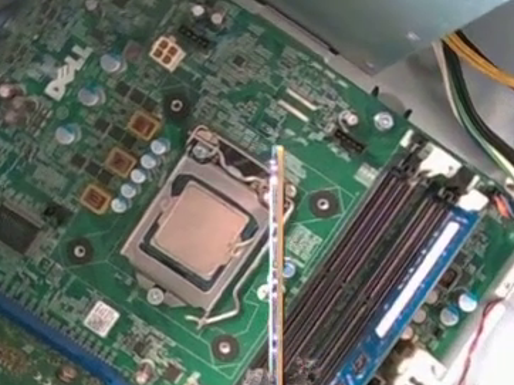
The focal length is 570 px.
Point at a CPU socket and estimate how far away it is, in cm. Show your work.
Position in the image: (198, 237)
Endpoints: (165, 291), (249, 156)
Size in the image = √((249 − 165)² + (291 − 156)²) = 159 px
Actual size ≈ 6.7 cm
Depth = focal length × actual size / size in the image = 570 × 6.7 / 159 = 24.0 cm
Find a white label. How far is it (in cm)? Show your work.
Position in the image: (66, 74)
Endpoints: (50, 97), (83, 48)
Size in the image = √((83 − 50)² + (97 − 48)²) = 59 px
Actual size ≈ 2.5 cm
Depth = focal length × actual size / size in the image = 570 × 2.5 / 59 = 24.2 cm
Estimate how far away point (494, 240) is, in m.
0.242
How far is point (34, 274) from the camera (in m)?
0.243
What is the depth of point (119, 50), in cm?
23.8
